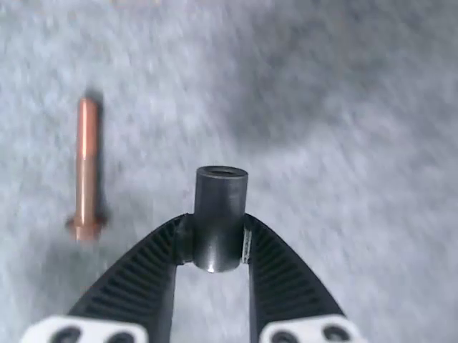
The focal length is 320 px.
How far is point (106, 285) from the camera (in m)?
0.088
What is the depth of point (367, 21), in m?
0.134
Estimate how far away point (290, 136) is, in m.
0.155
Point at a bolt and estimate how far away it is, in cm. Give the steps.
Position in the image: (84, 224)
Edges: (83, 239), (97, 108)
Size in the image = sqrt((97 - 83)^2 + (239 - 108)^2) = 132 px
Actual size ≈ 6.7 cm
Distance = focal length * actual size / size in the image = 320 * 6.7 / 132 = 16.2 cm
